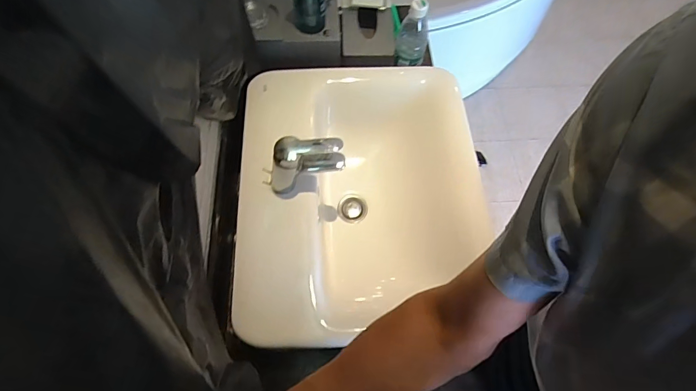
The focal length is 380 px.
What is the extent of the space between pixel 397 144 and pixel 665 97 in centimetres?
66.8

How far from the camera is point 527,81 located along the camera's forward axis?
1796 mm

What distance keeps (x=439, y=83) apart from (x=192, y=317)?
66.7 centimetres

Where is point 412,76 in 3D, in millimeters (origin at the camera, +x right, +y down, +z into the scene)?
(138, -253, 816)

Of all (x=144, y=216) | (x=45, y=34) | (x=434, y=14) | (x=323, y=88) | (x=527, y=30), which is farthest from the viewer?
(x=527, y=30)

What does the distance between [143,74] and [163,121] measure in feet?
0.113

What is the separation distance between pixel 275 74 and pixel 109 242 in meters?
0.615

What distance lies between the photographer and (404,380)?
39.4 cm

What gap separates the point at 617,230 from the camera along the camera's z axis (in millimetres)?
228

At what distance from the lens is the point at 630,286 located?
22.7 cm

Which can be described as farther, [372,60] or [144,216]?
[372,60]

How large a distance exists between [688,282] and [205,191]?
628mm

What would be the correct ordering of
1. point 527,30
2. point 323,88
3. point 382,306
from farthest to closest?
1. point 527,30
2. point 323,88
3. point 382,306

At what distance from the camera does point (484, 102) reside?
1762 millimetres

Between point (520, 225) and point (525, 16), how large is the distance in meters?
1.472

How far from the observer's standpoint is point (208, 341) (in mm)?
412

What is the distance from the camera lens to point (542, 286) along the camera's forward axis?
0.278 meters

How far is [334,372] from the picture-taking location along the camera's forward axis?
0.412 metres

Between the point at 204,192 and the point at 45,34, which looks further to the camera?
the point at 204,192

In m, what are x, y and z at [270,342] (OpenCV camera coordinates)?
(-0.116, 0.219, 0.572)

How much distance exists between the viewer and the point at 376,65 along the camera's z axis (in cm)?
82.1

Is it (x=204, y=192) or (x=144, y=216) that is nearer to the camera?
(x=144, y=216)

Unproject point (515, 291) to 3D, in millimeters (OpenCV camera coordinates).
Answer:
(130, 74, 296)
